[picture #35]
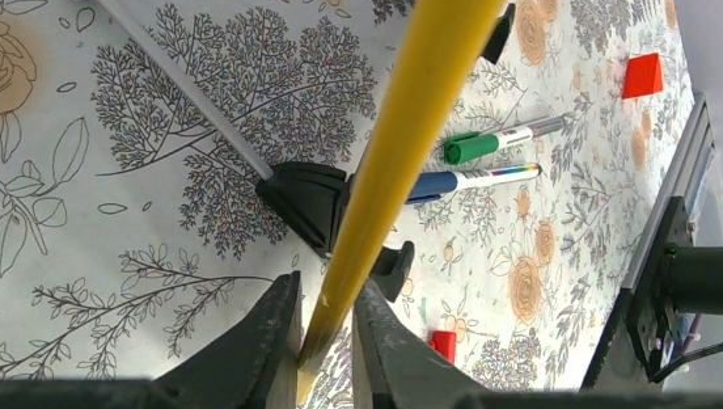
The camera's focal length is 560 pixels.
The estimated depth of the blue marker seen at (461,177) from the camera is 295 mm.
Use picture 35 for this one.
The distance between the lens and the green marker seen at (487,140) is 315 mm.
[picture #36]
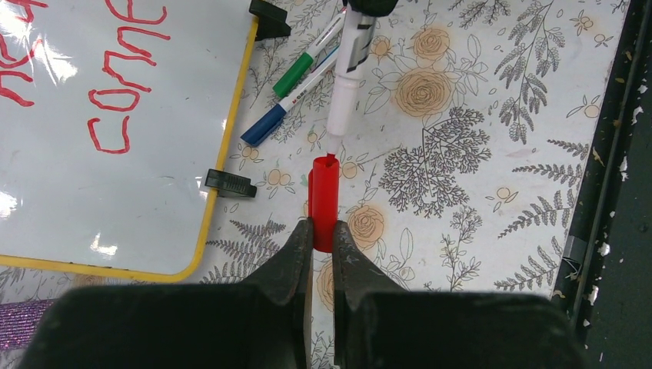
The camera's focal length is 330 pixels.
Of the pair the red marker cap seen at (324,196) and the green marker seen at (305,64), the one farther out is the green marker.
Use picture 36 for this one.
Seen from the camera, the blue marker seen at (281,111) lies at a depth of 265 mm.
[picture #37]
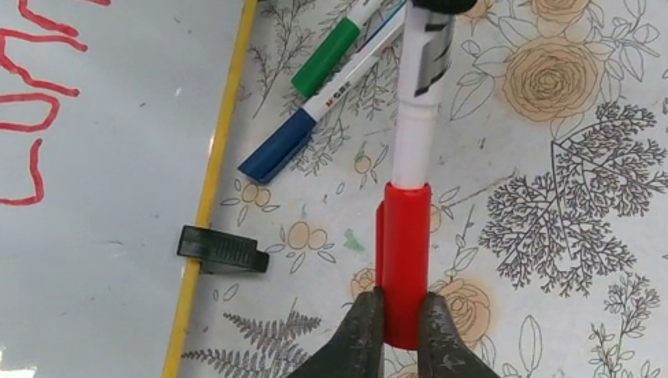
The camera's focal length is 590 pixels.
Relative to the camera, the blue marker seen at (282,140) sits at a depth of 278 mm.
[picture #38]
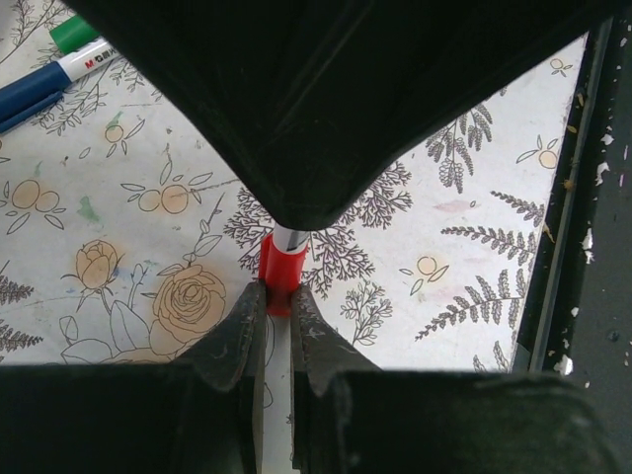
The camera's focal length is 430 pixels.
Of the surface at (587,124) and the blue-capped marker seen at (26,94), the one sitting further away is the surface at (587,124).
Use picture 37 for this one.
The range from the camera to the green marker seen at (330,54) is 286 mm.
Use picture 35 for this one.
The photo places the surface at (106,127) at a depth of 168 mm.
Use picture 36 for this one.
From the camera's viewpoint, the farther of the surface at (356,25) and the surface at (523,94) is the surface at (523,94).
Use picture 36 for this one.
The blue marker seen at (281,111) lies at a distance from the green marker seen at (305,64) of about 45 mm.
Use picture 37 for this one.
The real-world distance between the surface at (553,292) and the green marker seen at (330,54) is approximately 152 mm.
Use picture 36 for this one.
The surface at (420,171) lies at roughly 225 mm from the camera.
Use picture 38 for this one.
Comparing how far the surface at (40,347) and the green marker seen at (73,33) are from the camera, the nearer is the surface at (40,347).
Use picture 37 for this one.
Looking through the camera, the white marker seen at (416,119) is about 124 mm away.
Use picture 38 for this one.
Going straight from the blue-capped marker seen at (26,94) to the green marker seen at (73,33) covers 36 mm.
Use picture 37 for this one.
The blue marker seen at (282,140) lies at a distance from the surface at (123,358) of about 114 mm.
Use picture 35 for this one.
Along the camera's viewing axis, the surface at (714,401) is 34 mm out.
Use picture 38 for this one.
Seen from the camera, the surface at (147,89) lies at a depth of 183 mm.
